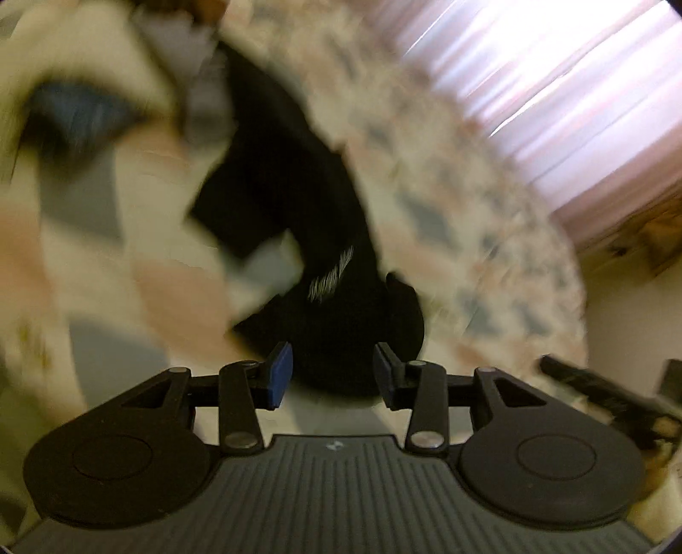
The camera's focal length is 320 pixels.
- Quick sanity check: point column 331, row 211 more than 1 m out from the camera?
- No
- What's the z-distance of point column 102, row 301 from the camera?
- 0.305 m
- Which one is deeper in the image, point column 542, row 254 or point column 147, row 205?
- Point column 542, row 254
- Is point column 332, row 268 in front of point column 191, row 391, as seen from the camera?
- No
- Let me know the depth of point column 475, row 365.
- 0.632 m
- What is the direct line distance between point column 542, row 254 and point column 147, row 205?
- 1.324 m
